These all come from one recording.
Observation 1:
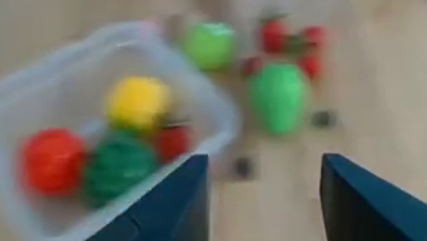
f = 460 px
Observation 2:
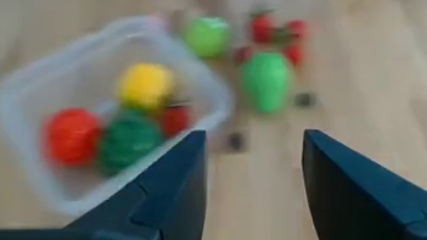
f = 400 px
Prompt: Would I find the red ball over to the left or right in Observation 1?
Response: left

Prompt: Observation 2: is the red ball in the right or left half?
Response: left

